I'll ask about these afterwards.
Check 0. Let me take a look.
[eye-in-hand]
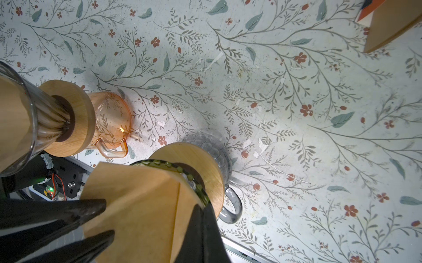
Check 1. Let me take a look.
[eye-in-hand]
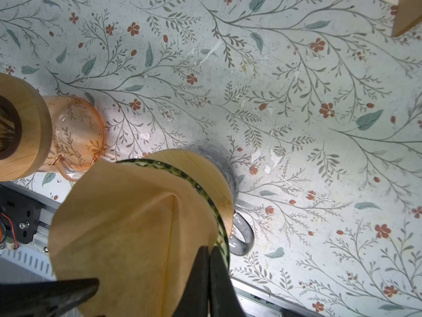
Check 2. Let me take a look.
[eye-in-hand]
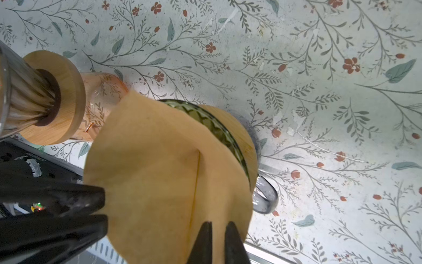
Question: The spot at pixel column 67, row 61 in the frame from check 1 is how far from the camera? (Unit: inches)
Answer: 10.2

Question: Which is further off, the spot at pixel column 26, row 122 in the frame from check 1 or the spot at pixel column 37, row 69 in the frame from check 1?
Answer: spot at pixel column 37, row 69 in the frame from check 1

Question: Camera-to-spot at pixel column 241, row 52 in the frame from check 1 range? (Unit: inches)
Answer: 9.0

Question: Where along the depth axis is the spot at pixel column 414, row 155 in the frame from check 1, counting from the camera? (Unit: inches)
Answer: 8.6

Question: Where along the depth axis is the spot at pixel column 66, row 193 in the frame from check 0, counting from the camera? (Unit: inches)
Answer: 13.1

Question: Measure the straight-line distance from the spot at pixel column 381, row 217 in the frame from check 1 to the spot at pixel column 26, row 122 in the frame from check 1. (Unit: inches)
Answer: 16.3

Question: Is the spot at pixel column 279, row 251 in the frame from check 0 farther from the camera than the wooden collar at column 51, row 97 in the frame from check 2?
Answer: Yep.

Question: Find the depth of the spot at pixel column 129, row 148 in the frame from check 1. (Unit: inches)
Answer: 10.4

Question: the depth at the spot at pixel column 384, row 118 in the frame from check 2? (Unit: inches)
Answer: 8.0

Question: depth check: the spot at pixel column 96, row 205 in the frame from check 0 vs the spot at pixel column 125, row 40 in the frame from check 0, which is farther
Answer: spot at pixel column 125, row 40 in the frame from check 0

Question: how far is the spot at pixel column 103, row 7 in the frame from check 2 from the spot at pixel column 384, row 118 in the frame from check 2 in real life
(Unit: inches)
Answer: 16.9

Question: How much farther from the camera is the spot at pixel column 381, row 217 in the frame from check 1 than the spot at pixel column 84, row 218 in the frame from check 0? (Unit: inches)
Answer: 5.0

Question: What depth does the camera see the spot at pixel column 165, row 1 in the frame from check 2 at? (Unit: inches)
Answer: 10.6

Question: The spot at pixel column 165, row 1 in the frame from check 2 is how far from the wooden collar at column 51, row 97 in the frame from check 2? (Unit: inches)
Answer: 7.6

